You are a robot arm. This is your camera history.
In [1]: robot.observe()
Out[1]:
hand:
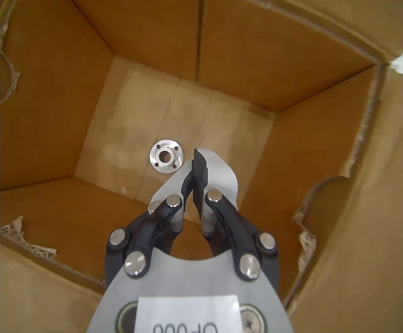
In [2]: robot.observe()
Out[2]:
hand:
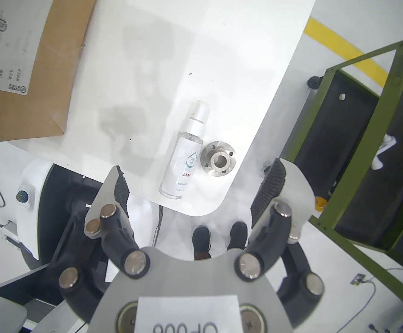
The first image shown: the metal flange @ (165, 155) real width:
5.5 cm
